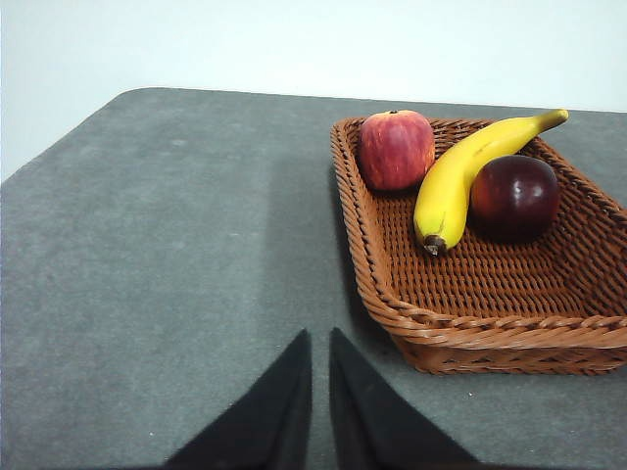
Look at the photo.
[request] Which way should the gripper drift, right or left, to steer clear of the dark purple-maroon fruit seen at (x=516, y=196)?
[reply] Left.
[request] Going sideways from the left border of the picture to the red apple, would the path cross the dark purple-maroon fruit seen at (x=516, y=196)'s horizontal position?
[reply] No.
[request] Which way does the banana travel if it's shoved inward, toward the photo's middle, left or right?
[reply] Left.
[request] If we cropped this photo down to only its left half, would the banana still be in it?
[reply] No.
